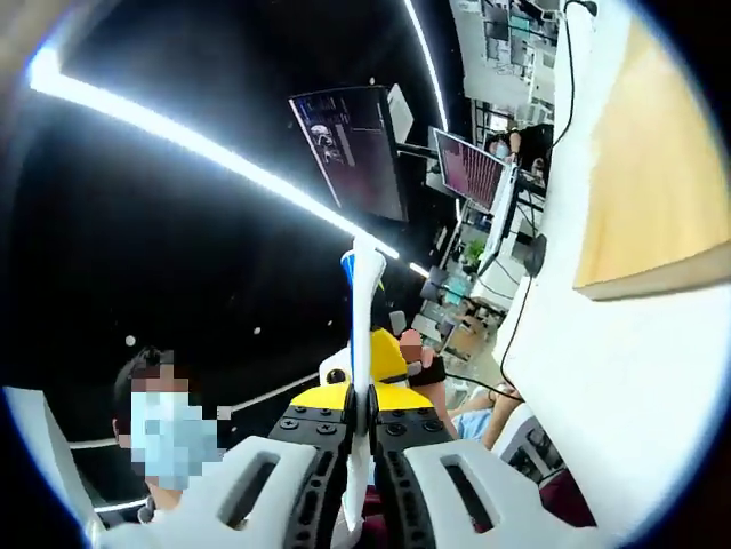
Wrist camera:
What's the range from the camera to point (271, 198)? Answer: 235.1 centimeters
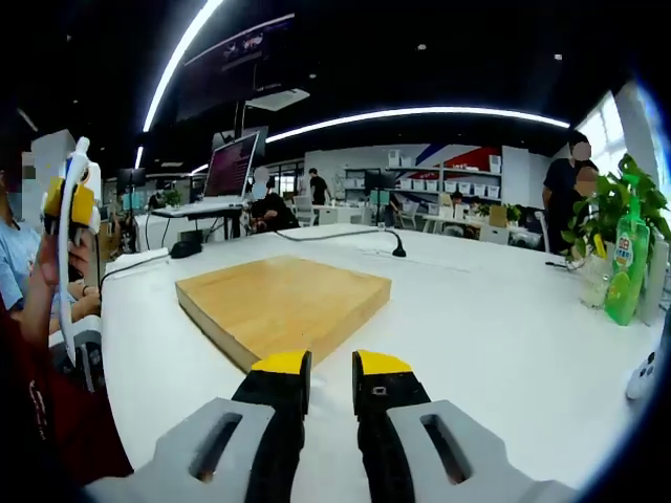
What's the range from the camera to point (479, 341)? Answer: 18.6 centimeters
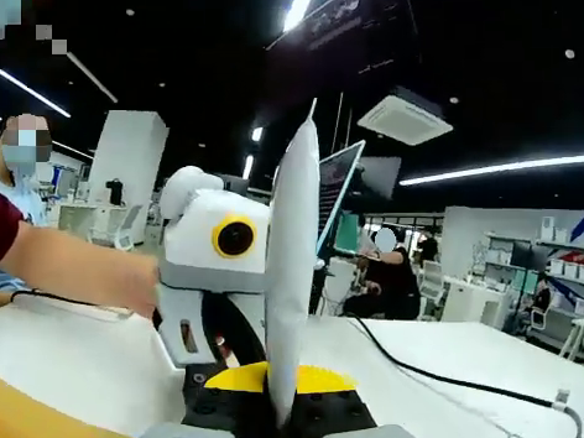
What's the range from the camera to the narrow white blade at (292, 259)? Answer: 6.4 centimeters
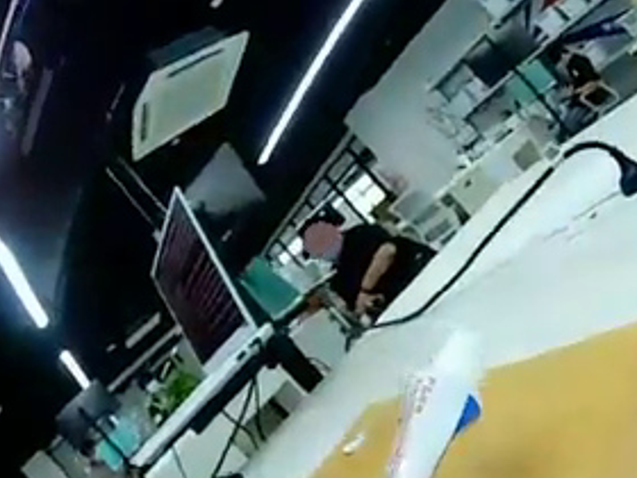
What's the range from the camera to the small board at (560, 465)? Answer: 11.7 centimeters
